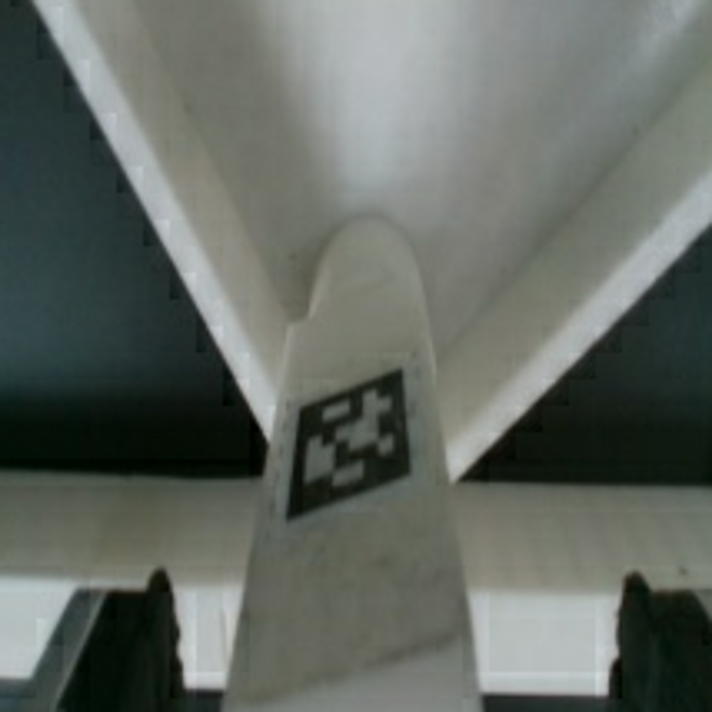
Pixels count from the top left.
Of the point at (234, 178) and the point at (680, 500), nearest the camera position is the point at (234, 178).
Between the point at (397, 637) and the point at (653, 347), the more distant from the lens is the point at (653, 347).
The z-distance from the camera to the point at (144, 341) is 15.7 centimeters.
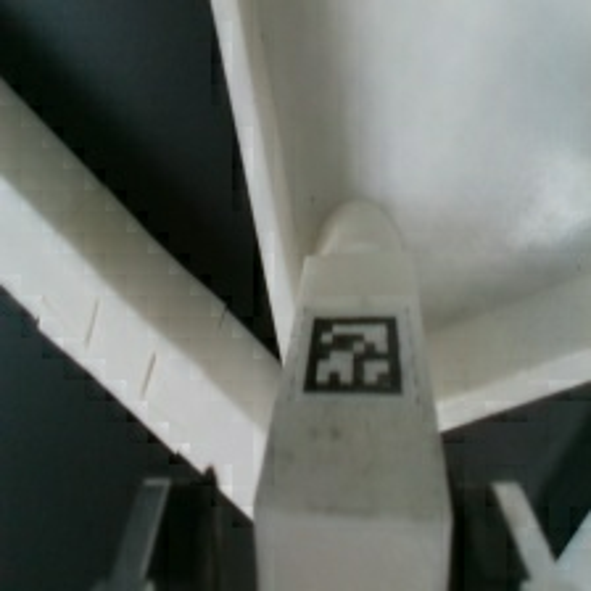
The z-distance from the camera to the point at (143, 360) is 13.6 centimeters.
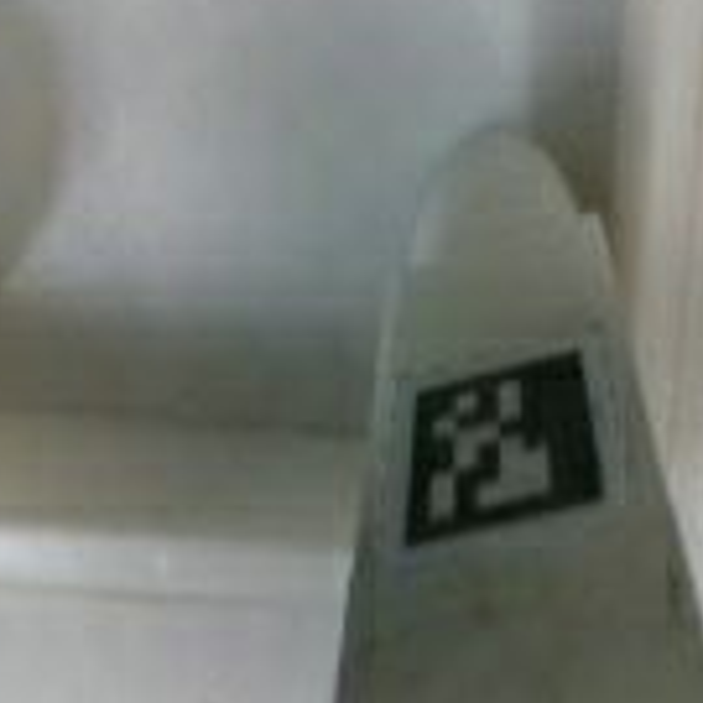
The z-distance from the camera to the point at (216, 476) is 15.6 centimeters.
